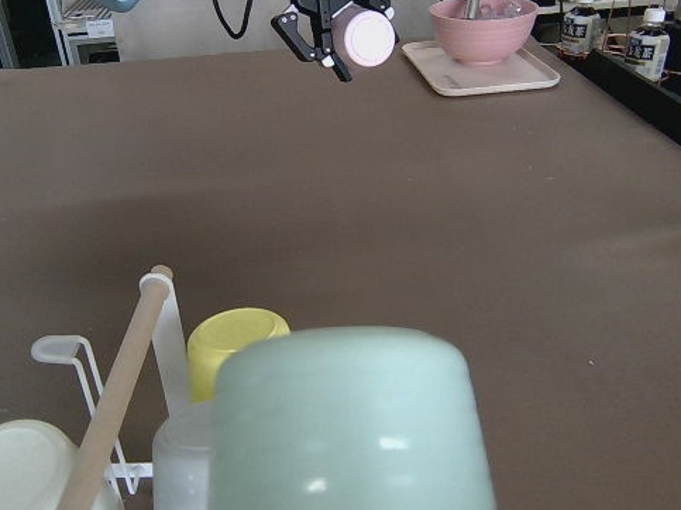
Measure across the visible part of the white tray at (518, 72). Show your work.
Actual span ≈ 25.2 cm
Opposite edges: (416, 67), (558, 78)
Apparent span = √((558 − 416)² + (78 − 67)²) = 142 px
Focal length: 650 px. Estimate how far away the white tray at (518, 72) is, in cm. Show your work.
Distance = focal length × actual span ÷ apparent span = 650 × 25.2 ÷ 142 = 115.4 cm
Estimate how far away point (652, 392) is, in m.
0.510
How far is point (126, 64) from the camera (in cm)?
140.4
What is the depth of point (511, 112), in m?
1.031
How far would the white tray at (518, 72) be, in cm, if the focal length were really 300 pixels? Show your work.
Distance = focal length × actual span ÷ apparent span = 300 × 25.2 ÷ 142 = 53.2 cm
